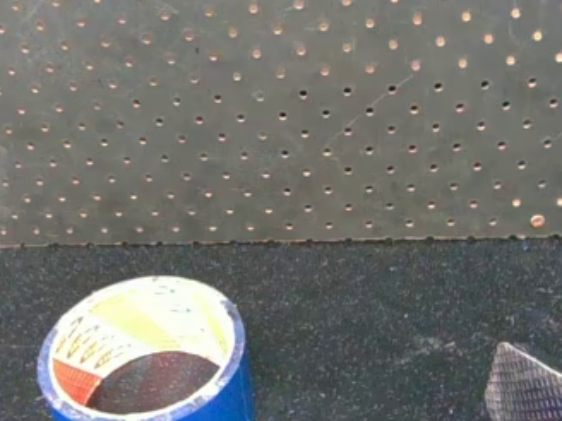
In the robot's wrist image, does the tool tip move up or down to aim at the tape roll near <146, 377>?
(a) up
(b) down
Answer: b
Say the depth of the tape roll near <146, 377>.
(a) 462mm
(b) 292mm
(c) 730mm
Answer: b
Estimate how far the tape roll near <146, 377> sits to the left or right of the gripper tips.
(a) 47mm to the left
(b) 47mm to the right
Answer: a
